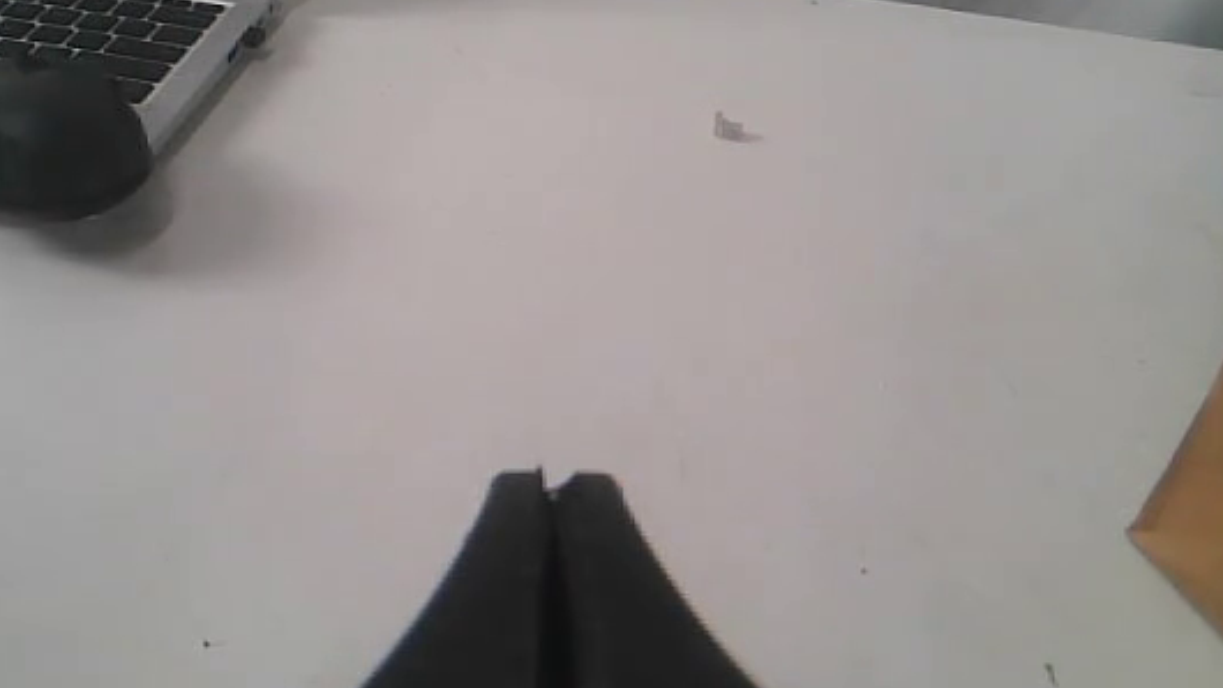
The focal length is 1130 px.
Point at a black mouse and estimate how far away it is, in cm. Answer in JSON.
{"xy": [51, 141], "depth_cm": 40.8}
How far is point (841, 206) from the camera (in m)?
0.490
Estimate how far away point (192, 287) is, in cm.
41.2
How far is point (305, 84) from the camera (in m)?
0.533
